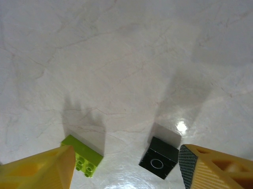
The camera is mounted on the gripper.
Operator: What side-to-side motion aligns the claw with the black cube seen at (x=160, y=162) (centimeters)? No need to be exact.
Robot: I'd say 4 centimeters to the right.
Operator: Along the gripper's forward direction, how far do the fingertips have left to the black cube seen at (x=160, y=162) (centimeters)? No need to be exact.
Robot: The black cube seen at (x=160, y=162) is 5 centimeters ahead.
